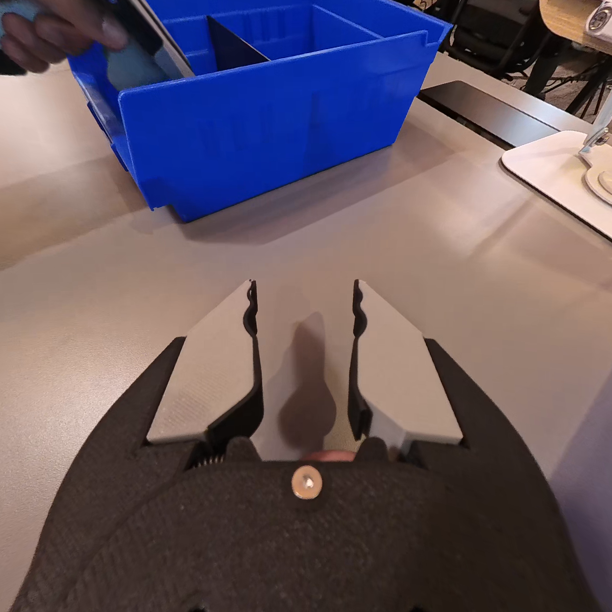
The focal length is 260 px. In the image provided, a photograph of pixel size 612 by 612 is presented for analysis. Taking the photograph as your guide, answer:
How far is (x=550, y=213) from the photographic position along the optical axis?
0.867 feet

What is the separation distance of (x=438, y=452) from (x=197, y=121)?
0.212 metres

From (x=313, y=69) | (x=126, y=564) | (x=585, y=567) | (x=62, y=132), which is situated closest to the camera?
(x=126, y=564)

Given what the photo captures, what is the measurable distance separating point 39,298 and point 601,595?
1.212 ft

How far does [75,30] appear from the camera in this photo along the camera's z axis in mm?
187

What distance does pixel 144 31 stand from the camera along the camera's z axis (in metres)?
0.188

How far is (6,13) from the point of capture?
0.561ft

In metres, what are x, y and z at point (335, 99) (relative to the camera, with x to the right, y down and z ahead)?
(0.025, -0.172, 0.214)

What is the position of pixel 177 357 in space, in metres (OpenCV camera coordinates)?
(-0.041, 0.017, 0.083)

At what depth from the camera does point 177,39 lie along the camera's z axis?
276 mm

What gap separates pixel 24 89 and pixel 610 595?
69.3 cm

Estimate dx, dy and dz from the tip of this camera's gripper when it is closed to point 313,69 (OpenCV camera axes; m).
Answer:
(0.006, -0.154, 0.031)

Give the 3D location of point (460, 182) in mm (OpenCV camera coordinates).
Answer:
(171, -136, 283)

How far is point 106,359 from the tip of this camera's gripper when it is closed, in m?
0.140

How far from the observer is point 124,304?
0.188m

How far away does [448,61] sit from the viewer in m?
0.461

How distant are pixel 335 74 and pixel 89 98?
8.62 inches

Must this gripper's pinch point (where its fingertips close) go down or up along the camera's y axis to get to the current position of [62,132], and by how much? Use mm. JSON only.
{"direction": "up", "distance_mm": 182}

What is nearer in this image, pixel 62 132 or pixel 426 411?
pixel 426 411

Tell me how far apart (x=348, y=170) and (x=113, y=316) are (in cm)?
26.2

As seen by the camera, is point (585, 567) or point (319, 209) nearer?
point (585, 567)

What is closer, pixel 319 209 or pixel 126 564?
pixel 126 564

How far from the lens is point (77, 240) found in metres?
0.214

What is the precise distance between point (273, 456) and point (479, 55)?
2413 millimetres

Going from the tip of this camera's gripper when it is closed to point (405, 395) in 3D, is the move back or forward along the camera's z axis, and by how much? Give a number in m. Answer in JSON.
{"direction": "back", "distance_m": 0.081}

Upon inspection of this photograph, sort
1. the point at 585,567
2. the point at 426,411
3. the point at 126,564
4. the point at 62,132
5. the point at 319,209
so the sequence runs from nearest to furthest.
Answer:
the point at 126,564 → the point at 426,411 → the point at 585,567 → the point at 319,209 → the point at 62,132

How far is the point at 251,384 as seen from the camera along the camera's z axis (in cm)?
7.4
